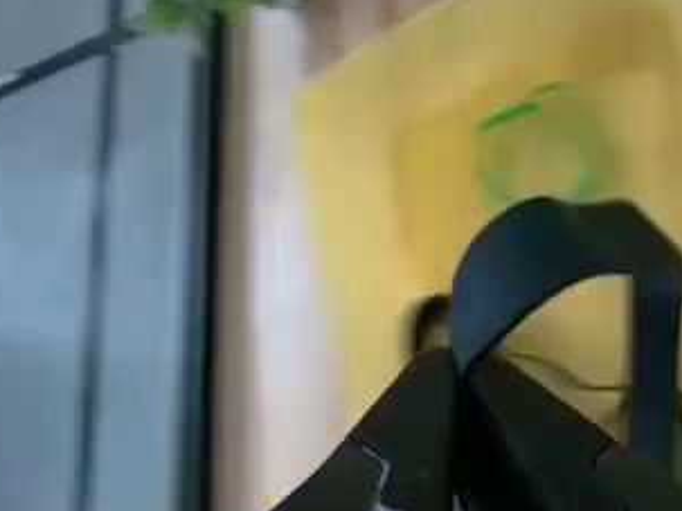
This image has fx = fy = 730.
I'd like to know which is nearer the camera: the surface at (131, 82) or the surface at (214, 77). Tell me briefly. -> the surface at (214, 77)
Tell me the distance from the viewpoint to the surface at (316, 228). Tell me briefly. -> Close to 36 centimeters.
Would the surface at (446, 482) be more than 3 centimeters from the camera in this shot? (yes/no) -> Yes.
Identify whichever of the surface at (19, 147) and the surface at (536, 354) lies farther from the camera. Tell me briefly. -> Probably the surface at (19, 147).
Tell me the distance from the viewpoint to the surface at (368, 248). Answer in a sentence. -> The surface at (368, 248) sits about 38 centimeters away.
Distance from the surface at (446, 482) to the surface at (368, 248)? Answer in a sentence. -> The distance is about 32 centimeters.
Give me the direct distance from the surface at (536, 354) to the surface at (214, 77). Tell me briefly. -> Around 30 centimeters, point to point.
